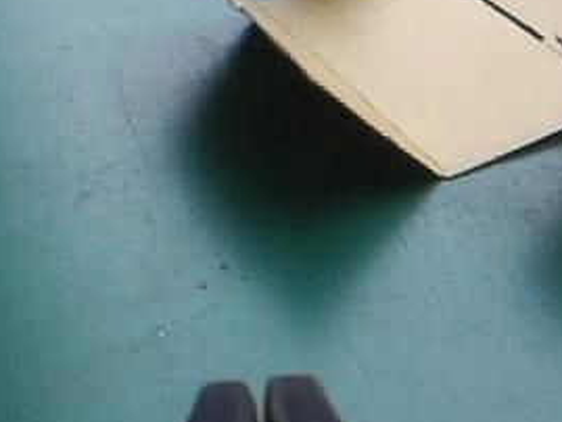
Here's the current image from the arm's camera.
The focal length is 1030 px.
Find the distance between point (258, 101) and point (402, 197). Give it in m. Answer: around 0.100 meters
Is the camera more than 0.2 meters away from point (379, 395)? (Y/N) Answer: Y
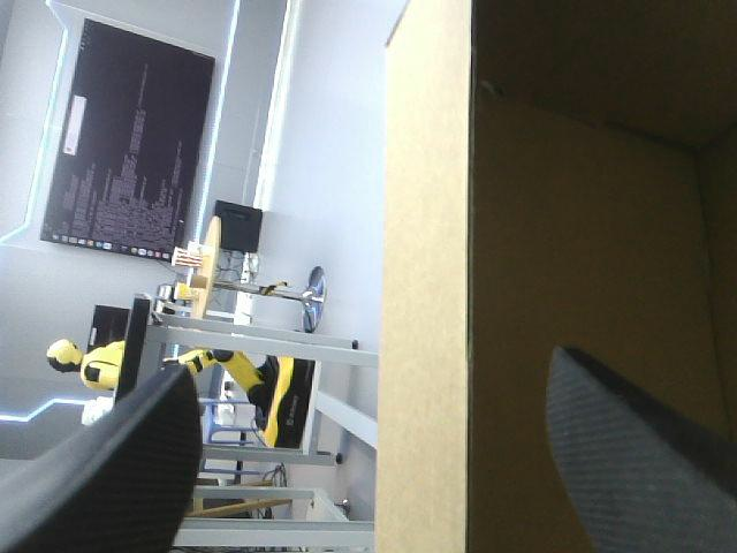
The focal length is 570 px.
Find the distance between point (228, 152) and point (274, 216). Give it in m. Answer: around 0.977 meters
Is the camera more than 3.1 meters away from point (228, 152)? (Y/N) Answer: Y
